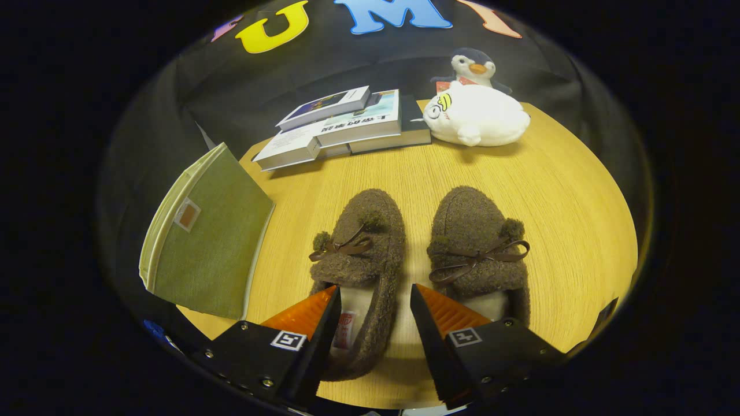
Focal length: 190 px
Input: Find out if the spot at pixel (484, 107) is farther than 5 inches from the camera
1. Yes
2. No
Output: 1. Yes
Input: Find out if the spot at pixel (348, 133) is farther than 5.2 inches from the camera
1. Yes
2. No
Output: 1. Yes
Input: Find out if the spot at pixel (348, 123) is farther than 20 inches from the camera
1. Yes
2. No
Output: 2. No
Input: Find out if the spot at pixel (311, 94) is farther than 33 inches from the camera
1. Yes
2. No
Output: 2. No
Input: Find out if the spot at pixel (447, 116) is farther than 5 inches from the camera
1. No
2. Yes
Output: 2. Yes
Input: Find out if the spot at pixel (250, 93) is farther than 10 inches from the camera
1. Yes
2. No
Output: 1. Yes
